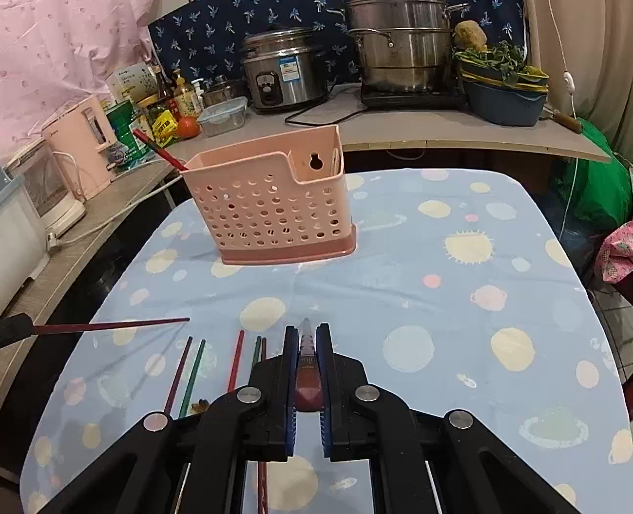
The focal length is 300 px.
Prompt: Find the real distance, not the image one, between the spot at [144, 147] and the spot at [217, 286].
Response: 0.664 m

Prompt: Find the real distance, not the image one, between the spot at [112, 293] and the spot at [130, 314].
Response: 0.087 m

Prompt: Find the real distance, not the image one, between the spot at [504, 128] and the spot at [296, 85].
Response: 0.571 m

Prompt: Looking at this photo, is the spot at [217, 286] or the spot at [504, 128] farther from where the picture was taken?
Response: the spot at [504, 128]

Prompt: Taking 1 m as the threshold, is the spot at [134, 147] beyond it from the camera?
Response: no

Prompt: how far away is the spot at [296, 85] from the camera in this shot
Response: 0.767 m

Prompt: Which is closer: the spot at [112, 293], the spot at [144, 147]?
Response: the spot at [112, 293]

